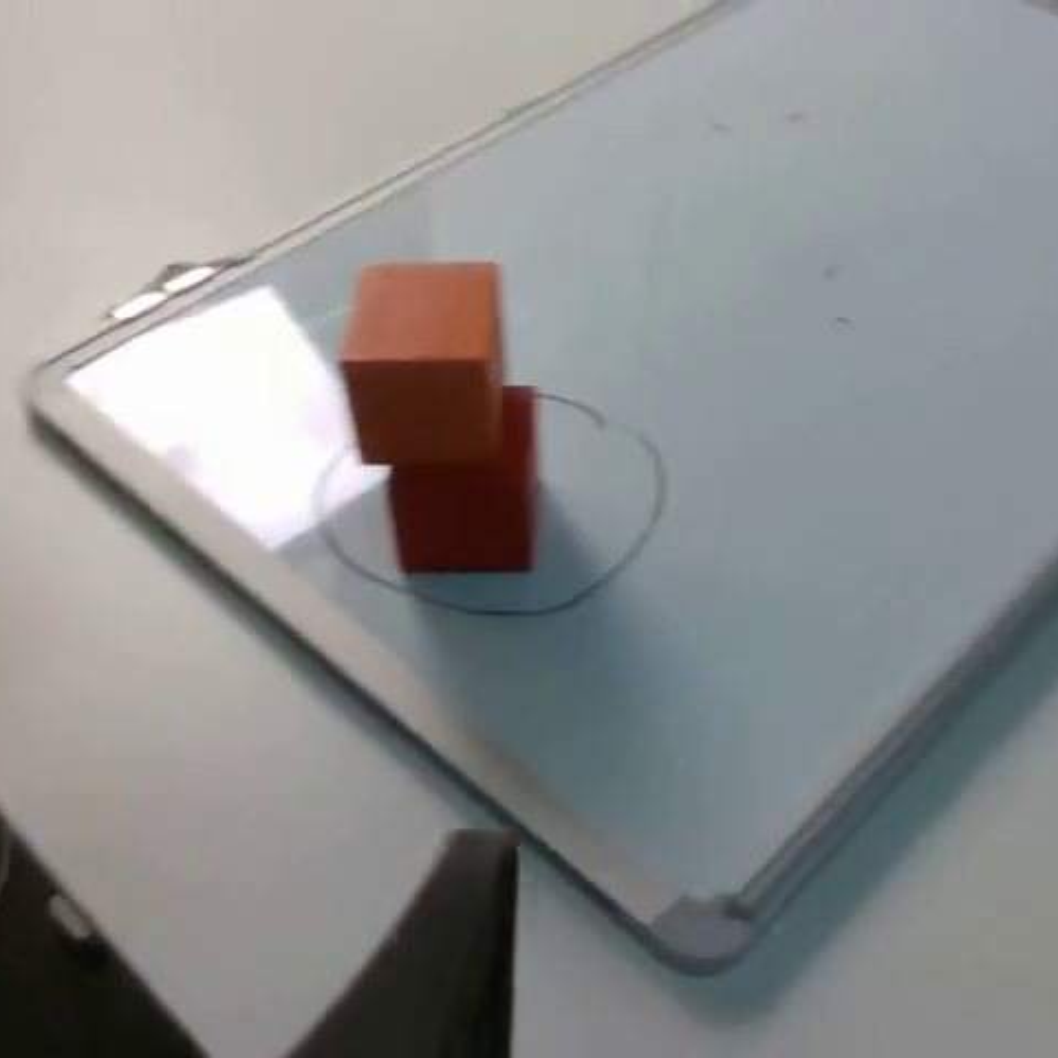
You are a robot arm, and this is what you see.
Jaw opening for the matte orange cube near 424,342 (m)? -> Approx. 0.051m
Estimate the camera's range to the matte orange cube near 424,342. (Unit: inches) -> Approx. 17.2in
